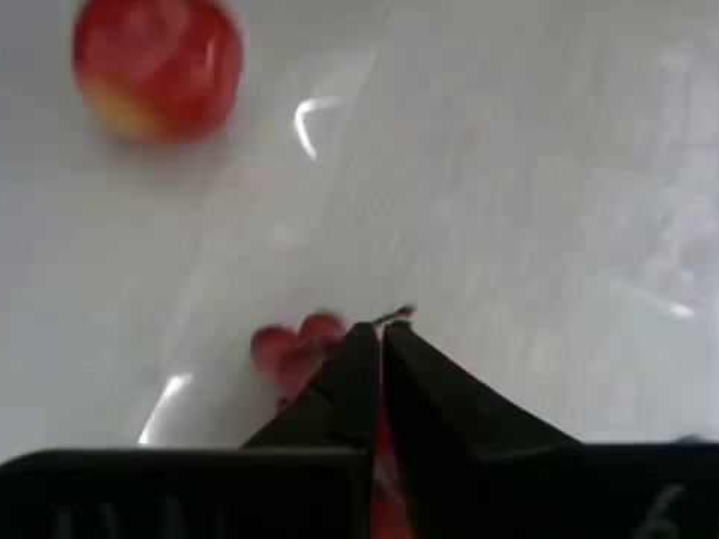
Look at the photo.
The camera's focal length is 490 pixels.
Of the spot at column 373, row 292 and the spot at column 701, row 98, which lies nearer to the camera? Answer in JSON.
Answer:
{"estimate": "spot at column 373, row 292"}
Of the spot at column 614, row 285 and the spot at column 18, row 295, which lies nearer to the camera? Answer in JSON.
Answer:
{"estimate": "spot at column 18, row 295"}
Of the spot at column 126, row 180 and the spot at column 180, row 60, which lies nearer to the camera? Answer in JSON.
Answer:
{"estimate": "spot at column 180, row 60"}
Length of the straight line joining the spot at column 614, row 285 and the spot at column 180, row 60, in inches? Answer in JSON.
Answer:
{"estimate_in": 8.8}
